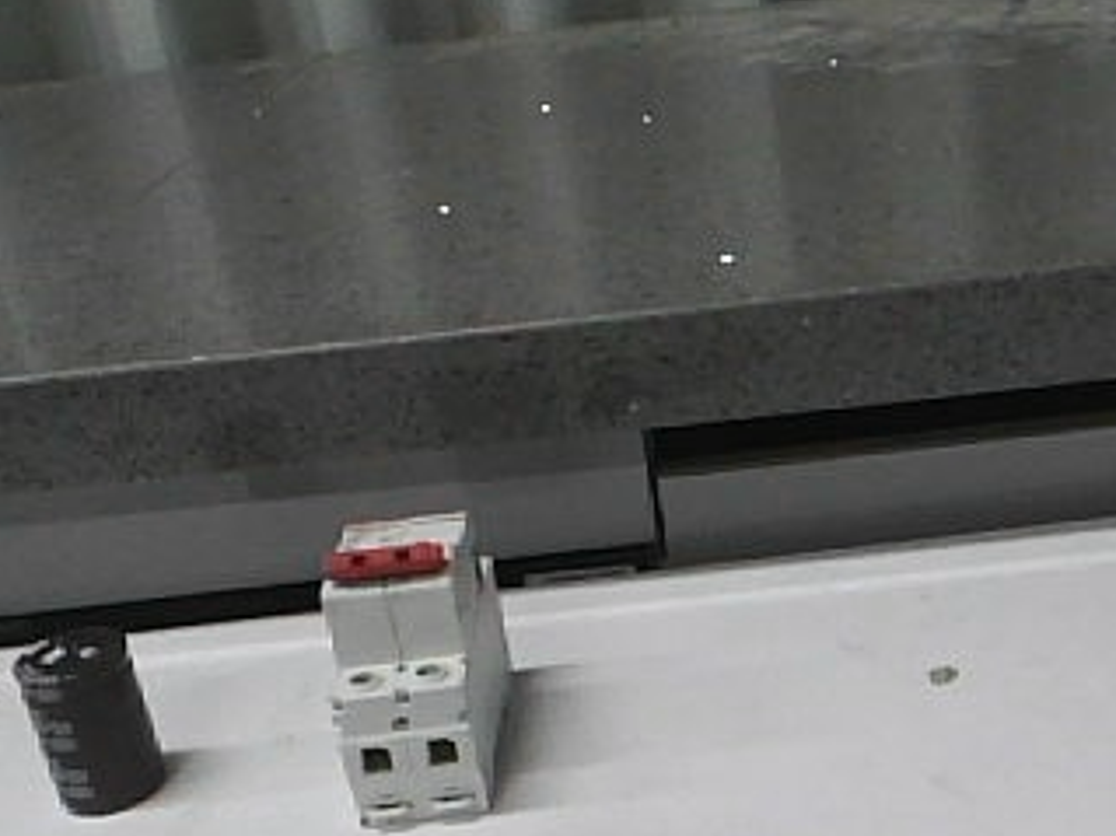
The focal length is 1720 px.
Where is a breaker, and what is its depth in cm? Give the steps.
Pixel: (411, 603)
Edges: (405, 518), (433, 821)
Size in the image = √((433 − 405)² + (821 − 518)²) = 304 px
Real size ≈ 8.4 cm
Depth = focal length × real size ÷ size in the image = 1720 × 8.4 ÷ 304 = 47.5 cm
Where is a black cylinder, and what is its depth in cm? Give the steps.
Pixel: (75, 683)
Edges: (62, 635), (120, 808)
Size in the image = √((120 − 62)² + (808 − 635)²) = 182 px
Real size ≈ 5.1 cm
Depth = focal length × real size ÷ size in the image = 1720 × 5.1 ÷ 182 = 48.2 cm
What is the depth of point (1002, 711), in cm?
49.0
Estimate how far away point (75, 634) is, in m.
0.49
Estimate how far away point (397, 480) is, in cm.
57.6
